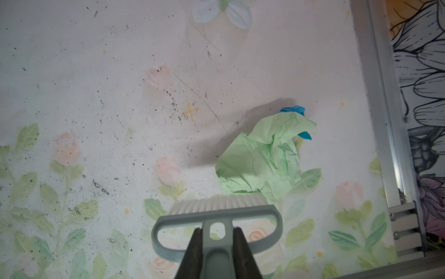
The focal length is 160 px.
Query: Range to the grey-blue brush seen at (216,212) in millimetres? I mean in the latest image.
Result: around 99 millimetres
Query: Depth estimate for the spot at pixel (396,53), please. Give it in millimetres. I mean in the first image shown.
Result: around 258 millimetres
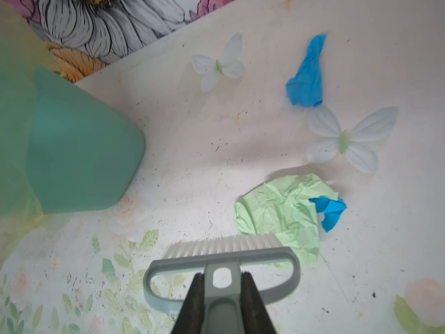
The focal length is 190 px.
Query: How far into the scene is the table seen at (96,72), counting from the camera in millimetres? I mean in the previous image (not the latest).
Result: around 230 millimetres
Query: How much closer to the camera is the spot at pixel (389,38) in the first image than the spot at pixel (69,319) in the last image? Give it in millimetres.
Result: 127 millimetres
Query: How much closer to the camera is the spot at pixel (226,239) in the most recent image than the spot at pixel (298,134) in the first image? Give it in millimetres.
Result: 81 millimetres
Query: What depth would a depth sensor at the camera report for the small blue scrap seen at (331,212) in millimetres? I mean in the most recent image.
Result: around 236 millimetres
